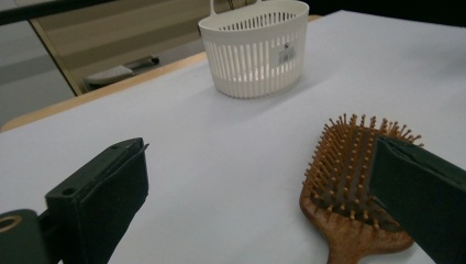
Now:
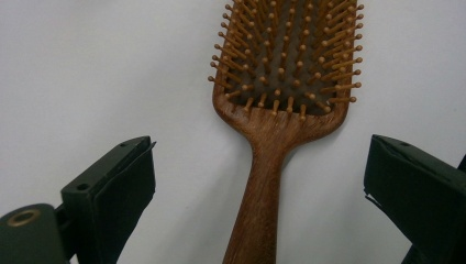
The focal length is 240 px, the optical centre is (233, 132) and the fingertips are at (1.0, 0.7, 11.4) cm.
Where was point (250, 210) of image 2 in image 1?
out of view
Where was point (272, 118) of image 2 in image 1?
[348, 223]
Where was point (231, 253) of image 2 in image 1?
out of view
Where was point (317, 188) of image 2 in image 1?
out of view
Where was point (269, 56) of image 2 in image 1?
[351, 176]
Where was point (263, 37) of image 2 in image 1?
[345, 164]
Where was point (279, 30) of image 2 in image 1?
[359, 161]
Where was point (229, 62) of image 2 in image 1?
[317, 175]
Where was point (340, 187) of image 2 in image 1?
out of view
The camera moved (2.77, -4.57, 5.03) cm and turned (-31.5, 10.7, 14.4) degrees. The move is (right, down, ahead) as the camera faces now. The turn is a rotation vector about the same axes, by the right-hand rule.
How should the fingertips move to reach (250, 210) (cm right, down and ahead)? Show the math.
Match in image 1: out of view, so can't triangulate
Estimated depth: about 12.5 cm
Right of the camera = (x - centre x) * depth / focal length = (250 - 233) * 12.5 / 240 = 0.9 cm
Down from the camera = (y - centre y) * depth / focal length = (210 - 132) * 12.5 / 240 = 4.1 cm
Offset = (right, down, depth) - fingertips = (0.9, 4.1, 12.5) - (1.0, 0.7, 11.4) = (-0.1, 3.4, 1.1) cm
Between the fingers? no
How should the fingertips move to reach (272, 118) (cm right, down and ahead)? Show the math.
Match in image 1: (348, 223)
Lens distortion: small
Corrected for the turn = (348, 223) rotated by (31.5, -10.7, -14.4) degrees = (296, 63)
Shift in y = 63 - 118 = -55 px
Pixels from centre = 63 - 132 = -69 px
Depth = (focal length * move down - pixels from centre * move ahead) / shift = (240 * (-4.57) - (-69) * 5.03) / (-55) = (-1096.8 - (-347.07)) / (-55) = -749.73 / (-55) = 13.6 cm
Right of the camera = (x - centre x) * depth / focal length = (272 - 233) * 13.6 / 240 = 2.2 cm
Down from the camera = (y - centre y) * depth / focal length = (118 - 132) * 13.6 / 240 = -0.8 cm
Offset = (right, down, depth) - fingertips = (2.2, -0.8, 13.6) - (1.0, 0.7, 11.4) = (1.2, -1.5, 2.2) cm
Between the fingers? no
